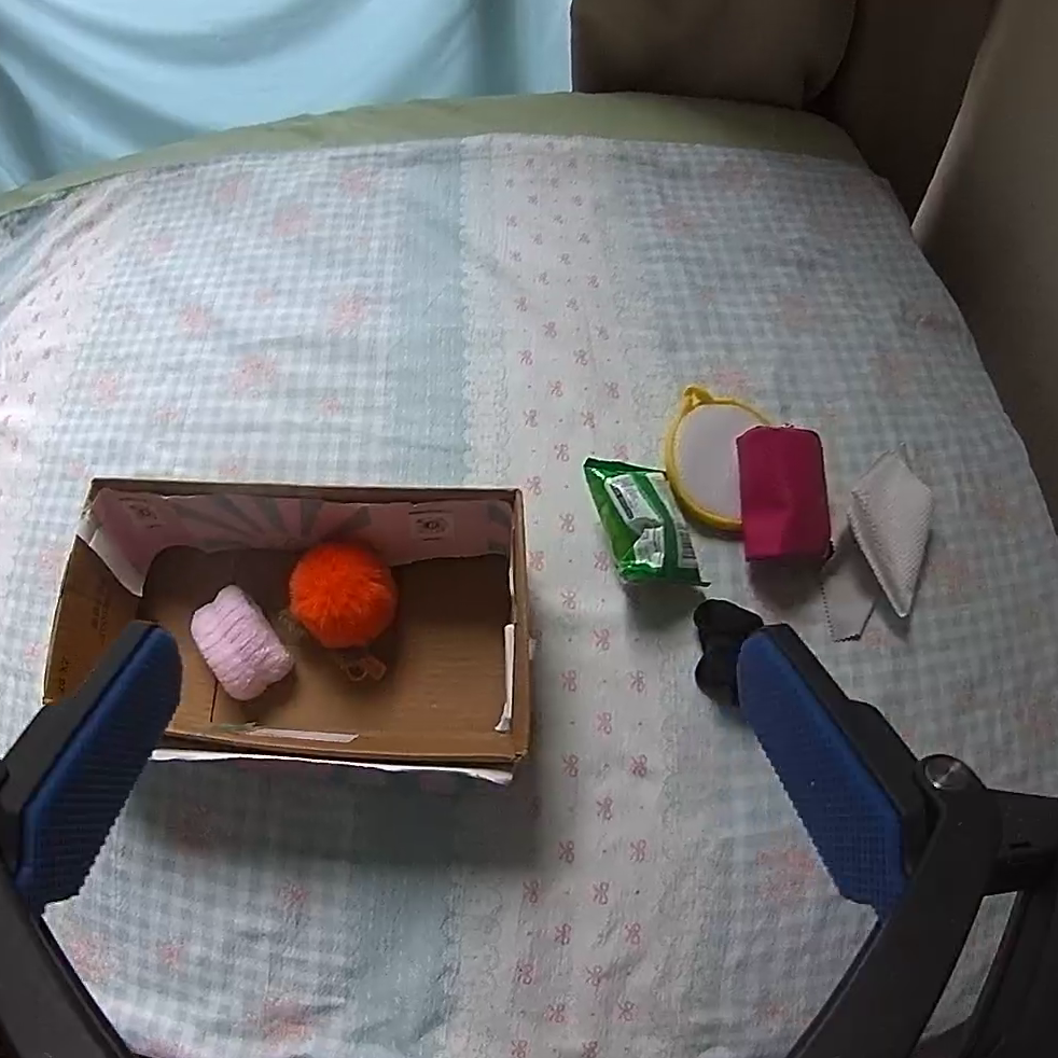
The cardboard box at x=157, y=544 appears at a camera distance of 19.6 inches.
The green wipes pack at x=648, y=534 and the pink fluffy towel at x=235, y=637 are 11.6 inches apart.
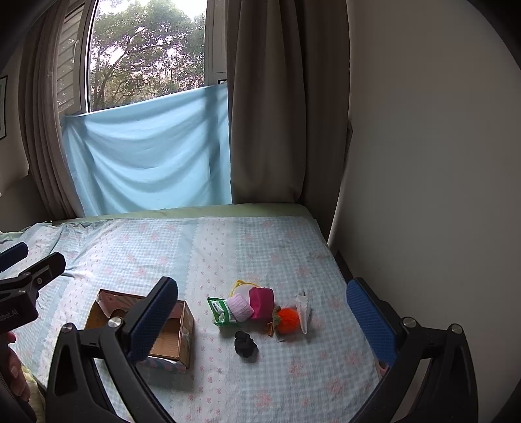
The magenta fabric cube at x=261, y=297 appears at a camera distance of 21.0 inches.
The magenta fabric cube at x=261, y=297 and the orange pom-pom at x=290, y=322 are 4.3 inches apart.
